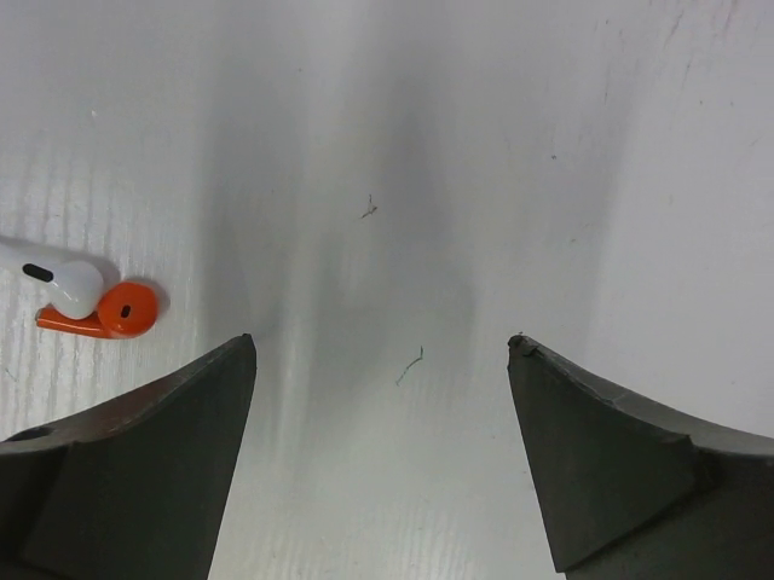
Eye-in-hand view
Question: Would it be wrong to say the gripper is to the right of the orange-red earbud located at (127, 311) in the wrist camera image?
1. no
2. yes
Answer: 1

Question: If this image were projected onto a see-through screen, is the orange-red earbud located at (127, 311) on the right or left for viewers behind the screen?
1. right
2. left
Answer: 1

